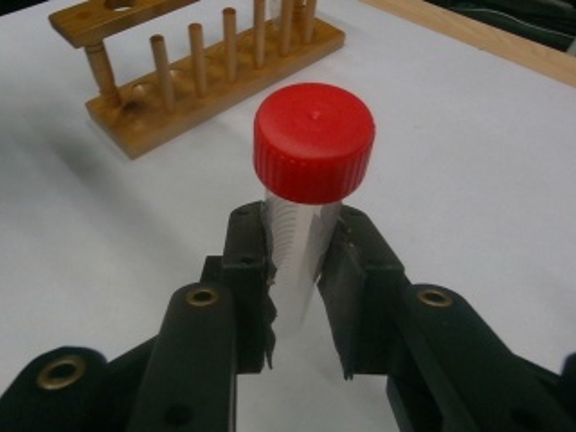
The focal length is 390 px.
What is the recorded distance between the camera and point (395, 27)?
41.9 cm

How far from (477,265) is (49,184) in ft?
0.950

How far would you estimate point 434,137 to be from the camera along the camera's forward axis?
318mm

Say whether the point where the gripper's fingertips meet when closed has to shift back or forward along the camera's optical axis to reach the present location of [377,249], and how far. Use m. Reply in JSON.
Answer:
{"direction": "back", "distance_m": 0.033}

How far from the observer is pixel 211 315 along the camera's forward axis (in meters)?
0.063

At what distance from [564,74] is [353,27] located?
21.6 centimetres

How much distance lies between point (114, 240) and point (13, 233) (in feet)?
0.219

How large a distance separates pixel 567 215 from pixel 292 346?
8.25 inches

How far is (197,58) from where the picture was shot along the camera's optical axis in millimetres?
281

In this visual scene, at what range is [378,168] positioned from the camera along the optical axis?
0.964 feet

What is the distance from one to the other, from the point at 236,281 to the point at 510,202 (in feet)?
0.869

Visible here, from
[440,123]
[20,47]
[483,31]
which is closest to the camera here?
[440,123]

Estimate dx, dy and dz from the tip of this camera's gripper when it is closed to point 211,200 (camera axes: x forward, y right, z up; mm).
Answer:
(152, -52, 17)

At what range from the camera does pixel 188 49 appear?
1.240ft

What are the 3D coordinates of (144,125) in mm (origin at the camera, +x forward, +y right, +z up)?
(285, -107, 68)

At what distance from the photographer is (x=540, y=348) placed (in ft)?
0.720

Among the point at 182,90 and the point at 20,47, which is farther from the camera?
the point at 20,47

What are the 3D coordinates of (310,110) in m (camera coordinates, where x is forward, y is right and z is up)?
(0.058, 0.003, 0.016)

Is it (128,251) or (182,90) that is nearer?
(128,251)

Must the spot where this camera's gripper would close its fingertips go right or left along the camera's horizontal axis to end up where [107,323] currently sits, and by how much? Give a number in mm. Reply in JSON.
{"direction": "left", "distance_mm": 99}

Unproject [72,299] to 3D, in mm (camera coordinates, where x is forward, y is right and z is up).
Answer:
(214, -123, -48)

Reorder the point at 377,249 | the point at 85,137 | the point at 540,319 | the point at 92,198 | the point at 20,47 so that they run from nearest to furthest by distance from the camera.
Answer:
the point at 377,249 < the point at 540,319 < the point at 92,198 < the point at 85,137 < the point at 20,47

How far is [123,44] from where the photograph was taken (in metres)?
0.379

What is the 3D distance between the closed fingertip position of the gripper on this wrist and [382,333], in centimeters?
4.2

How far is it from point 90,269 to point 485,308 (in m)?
0.231

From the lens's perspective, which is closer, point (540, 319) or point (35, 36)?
point (540, 319)

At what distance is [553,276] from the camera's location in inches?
9.74
